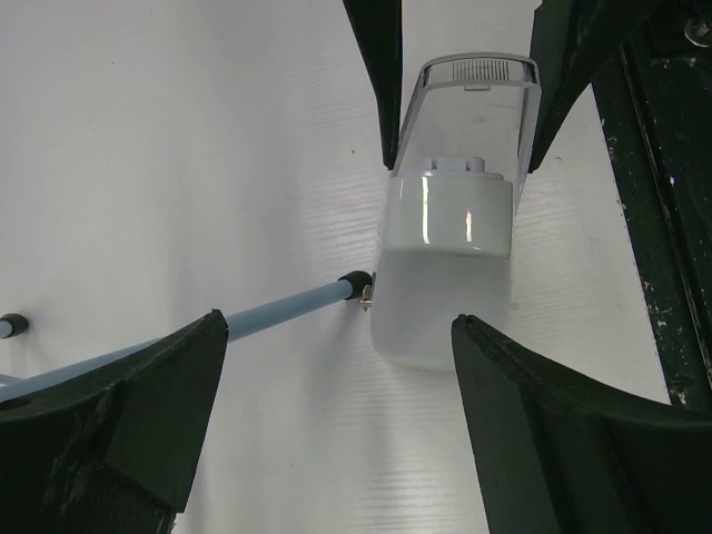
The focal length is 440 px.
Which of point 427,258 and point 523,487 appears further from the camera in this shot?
point 427,258

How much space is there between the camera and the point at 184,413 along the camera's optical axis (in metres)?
0.114

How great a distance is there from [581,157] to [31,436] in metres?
0.357

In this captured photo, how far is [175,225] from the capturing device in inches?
14.48

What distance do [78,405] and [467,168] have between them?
0.383ft

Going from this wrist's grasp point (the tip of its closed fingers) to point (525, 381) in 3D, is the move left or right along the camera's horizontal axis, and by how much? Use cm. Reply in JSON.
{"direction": "right", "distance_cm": 4.0}

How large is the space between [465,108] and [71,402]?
12.9cm

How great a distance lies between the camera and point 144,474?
9.2 cm

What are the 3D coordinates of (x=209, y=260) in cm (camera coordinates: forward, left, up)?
(35.7, 12.3, 0.9)

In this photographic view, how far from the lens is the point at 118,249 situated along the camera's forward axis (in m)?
0.373

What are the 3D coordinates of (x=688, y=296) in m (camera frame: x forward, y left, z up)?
(0.305, -0.233, -0.017)

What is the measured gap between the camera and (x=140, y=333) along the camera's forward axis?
1.168 ft

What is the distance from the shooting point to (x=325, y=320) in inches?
13.14

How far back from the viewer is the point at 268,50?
0.383 meters

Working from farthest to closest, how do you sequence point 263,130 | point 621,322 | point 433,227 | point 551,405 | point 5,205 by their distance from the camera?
point 5,205
point 263,130
point 621,322
point 433,227
point 551,405

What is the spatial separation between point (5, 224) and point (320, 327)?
31.4 centimetres

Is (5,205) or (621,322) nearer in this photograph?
(621,322)

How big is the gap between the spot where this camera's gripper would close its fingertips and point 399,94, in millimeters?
87

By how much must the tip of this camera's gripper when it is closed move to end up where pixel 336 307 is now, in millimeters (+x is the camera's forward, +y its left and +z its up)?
(185, 11, -8)

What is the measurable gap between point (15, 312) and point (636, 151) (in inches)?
20.86

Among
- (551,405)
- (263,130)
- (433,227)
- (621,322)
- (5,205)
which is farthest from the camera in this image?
(5,205)

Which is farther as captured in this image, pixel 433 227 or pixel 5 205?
pixel 5 205

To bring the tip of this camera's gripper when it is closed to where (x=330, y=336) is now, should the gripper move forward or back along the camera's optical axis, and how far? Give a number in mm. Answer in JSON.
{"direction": "forward", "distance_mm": 182}

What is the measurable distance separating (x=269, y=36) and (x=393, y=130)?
0.918 ft

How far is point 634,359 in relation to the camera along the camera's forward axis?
0.295 metres

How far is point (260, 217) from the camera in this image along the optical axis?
1.170 feet

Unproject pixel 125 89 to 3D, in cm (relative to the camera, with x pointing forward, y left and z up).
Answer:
(40.0, 21.7, 16.9)
